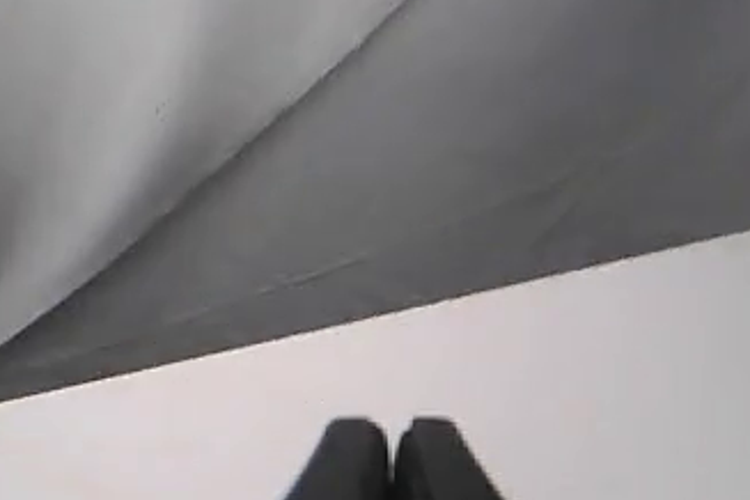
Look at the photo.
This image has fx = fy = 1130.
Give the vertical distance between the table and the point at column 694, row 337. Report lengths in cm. 0.0 centimetres
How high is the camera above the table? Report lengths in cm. 43.1 centimetres
